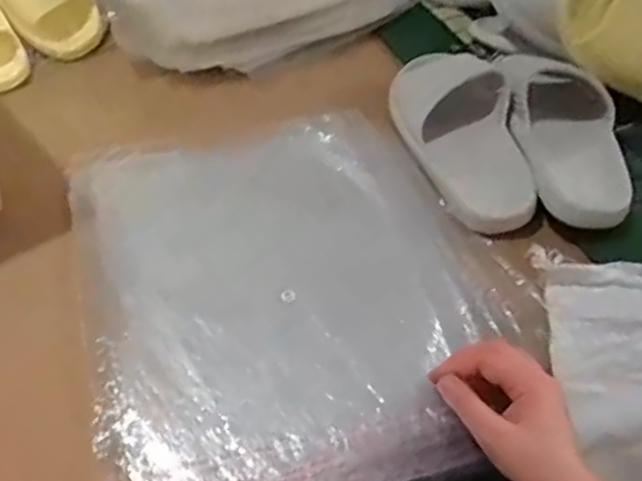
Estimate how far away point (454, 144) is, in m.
0.643
